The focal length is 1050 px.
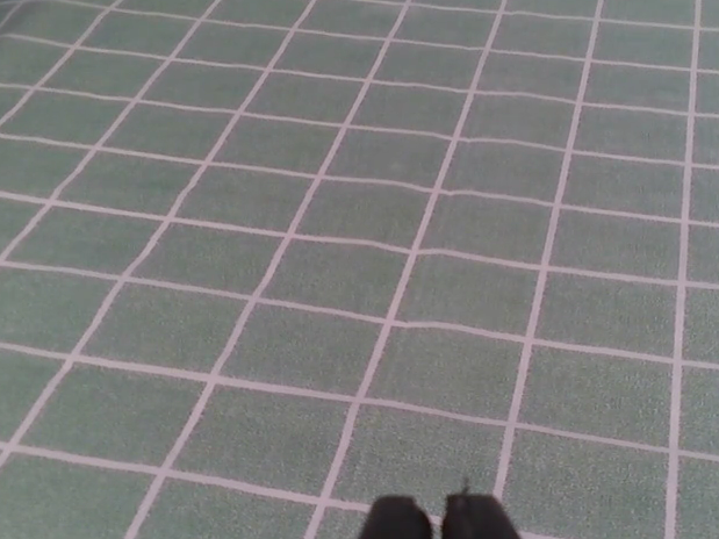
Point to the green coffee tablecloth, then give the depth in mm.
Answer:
(246, 230), 370 mm

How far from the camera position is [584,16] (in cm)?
48.1

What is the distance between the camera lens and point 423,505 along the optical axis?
0.274 metres

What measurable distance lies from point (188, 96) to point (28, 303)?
0.130 meters

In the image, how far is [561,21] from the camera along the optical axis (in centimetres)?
47.8

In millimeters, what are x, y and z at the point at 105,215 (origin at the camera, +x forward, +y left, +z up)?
(380, 90, 19)

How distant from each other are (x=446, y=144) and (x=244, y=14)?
0.460 ft

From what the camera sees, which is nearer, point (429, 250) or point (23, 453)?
point (23, 453)

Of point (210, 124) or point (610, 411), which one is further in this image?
point (210, 124)

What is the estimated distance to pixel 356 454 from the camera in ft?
0.956

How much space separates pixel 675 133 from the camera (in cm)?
40.8

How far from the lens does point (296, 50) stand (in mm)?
467

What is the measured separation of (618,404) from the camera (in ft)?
0.987

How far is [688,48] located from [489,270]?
0.176 m

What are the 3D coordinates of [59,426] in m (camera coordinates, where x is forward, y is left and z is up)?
(0.304, 0.085, -0.045)

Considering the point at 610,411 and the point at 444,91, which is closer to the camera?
the point at 610,411

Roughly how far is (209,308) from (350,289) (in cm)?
4.6

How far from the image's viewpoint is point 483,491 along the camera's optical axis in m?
0.279
